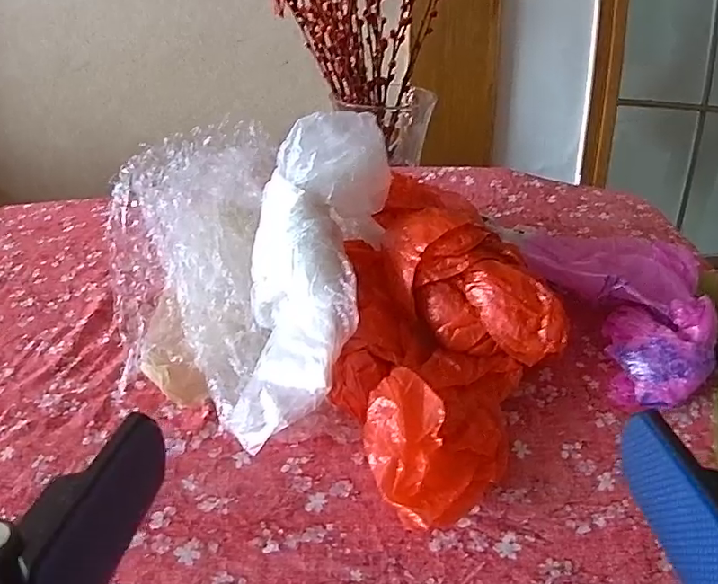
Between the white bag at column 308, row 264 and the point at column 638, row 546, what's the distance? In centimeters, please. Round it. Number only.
20
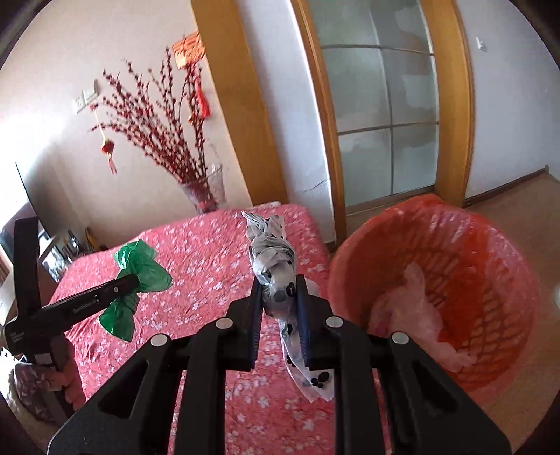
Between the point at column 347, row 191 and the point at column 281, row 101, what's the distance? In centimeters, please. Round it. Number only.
78
